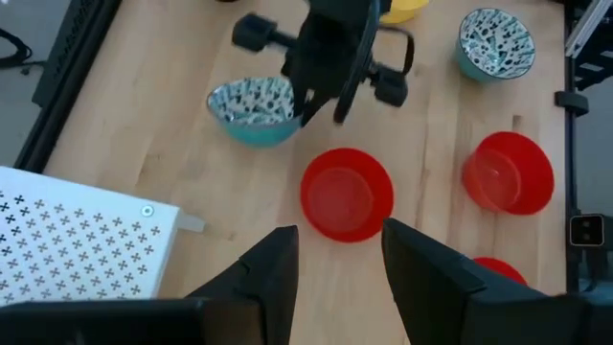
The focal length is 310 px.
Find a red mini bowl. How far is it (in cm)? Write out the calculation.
Pixel: (346, 186)
Endpoints: (301, 195), (393, 195)
Size in pixels = 393 - 301 = 92 px
Physical size ≈ 11.9 cm
Depth = focal length × physical size / size in pixels = 310 × 11.9 / 92 = 40.1 cm
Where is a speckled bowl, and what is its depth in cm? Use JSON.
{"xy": [494, 47], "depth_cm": 50.6}
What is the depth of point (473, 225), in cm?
45.0
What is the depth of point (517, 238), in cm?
45.4
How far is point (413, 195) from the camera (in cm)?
45.0
